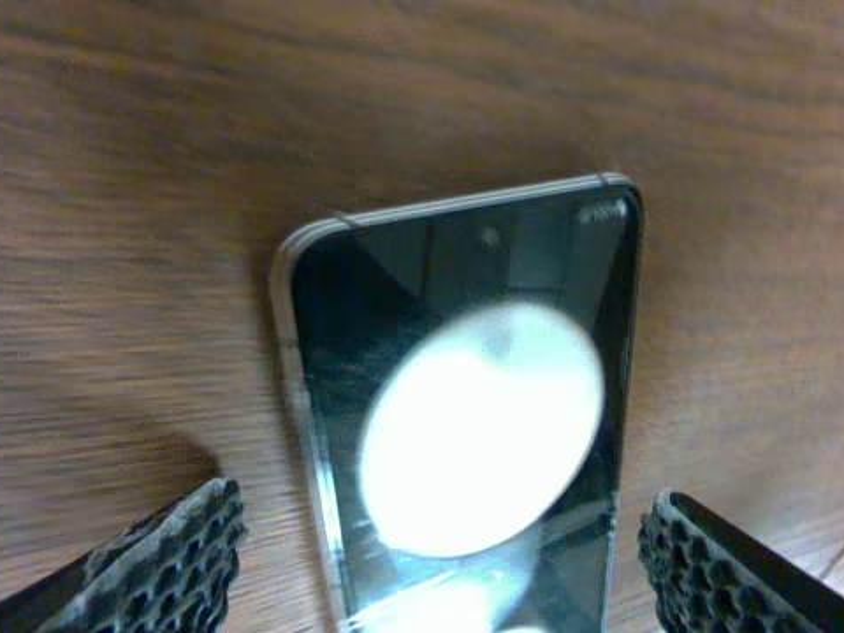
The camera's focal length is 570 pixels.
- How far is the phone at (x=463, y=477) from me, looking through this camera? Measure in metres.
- 0.115 m.
